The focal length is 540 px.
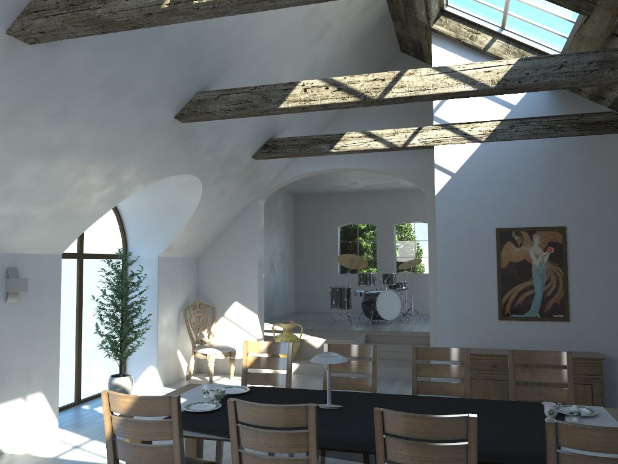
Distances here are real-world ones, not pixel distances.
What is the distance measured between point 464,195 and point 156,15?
4.27 m

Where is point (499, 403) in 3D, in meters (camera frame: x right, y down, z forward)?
(1.28, 1.15, 3.60)

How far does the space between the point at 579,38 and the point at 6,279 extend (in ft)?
18.6

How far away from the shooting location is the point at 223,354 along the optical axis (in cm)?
777

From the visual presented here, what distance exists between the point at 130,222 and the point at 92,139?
3035 mm

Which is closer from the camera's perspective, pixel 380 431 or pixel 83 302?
pixel 380 431

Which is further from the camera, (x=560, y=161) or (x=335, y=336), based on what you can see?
(x=335, y=336)

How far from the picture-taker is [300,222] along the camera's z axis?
1352cm

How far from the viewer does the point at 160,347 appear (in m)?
7.41

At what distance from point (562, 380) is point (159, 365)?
523 cm

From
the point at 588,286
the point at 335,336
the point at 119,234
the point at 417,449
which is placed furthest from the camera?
the point at 335,336

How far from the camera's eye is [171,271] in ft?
25.4

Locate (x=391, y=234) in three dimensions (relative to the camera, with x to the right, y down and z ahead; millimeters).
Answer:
(1997, 51, 12877)

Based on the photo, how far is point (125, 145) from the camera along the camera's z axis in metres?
4.95

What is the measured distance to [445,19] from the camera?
6.33 metres

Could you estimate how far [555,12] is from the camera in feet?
17.1

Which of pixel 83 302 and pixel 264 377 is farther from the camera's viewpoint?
pixel 83 302

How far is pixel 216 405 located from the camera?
355 cm

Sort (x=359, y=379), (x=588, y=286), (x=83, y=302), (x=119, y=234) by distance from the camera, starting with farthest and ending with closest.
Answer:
(x=119, y=234) > (x=83, y=302) > (x=588, y=286) > (x=359, y=379)

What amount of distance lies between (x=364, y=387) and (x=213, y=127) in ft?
10.3

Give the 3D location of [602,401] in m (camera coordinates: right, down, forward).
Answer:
(2.98, 1.72, 5.45)

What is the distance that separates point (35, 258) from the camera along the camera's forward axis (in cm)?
528

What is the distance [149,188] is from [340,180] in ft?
17.0
